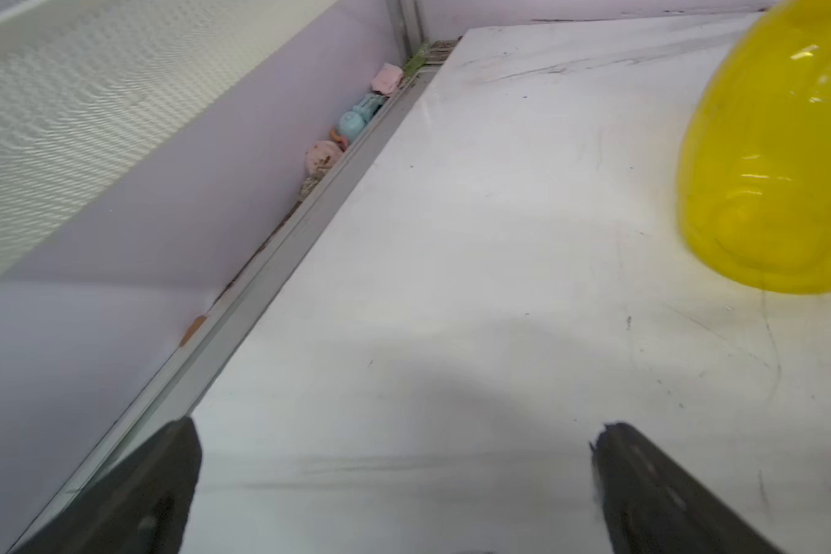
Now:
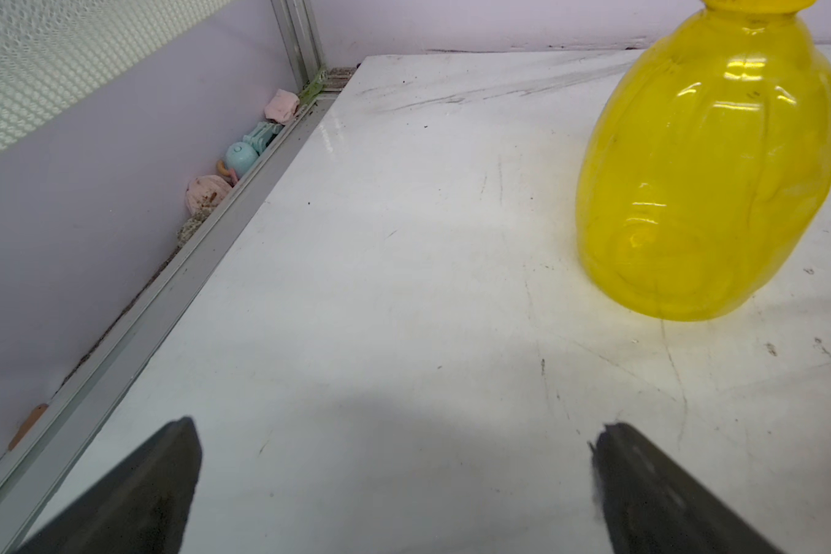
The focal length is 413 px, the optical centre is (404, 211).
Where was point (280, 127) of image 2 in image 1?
[385, 99]
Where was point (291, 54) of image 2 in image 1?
[397, 29]
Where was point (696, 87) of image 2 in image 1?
[812, 50]
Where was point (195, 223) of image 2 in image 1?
[313, 182]
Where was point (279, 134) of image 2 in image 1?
[384, 105]
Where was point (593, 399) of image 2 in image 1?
[678, 356]
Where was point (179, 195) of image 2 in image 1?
[301, 157]
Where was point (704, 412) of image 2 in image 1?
[799, 381]
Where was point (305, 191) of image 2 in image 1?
[408, 156]
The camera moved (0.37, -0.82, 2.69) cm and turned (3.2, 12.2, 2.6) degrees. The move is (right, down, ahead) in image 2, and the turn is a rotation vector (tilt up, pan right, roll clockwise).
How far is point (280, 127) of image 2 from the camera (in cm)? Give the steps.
In image 1: (385, 99)
Lens distortion: small
With the camera's turn undone = (385, 99) rotated by (-3.2, -12.2, -2.6) degrees = (291, 123)
Disparity in x = 291 - 280 = 11 px
Pixels from centre = 291 - 404 = -113 px
Depth = (focal length * move right - pixels from centre * move ahead) / disparity = (413 * 0.37 - (-113) * 2.69) / 11 = (152.81 - (-303.97)) / 11 = 456.78 / 11 = 41.5 cm
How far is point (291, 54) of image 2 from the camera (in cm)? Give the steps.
In image 1: (397, 29)
Lens distortion: small, but non-square pixels can throw off triangulation
Depth by eye: about 45.8 cm
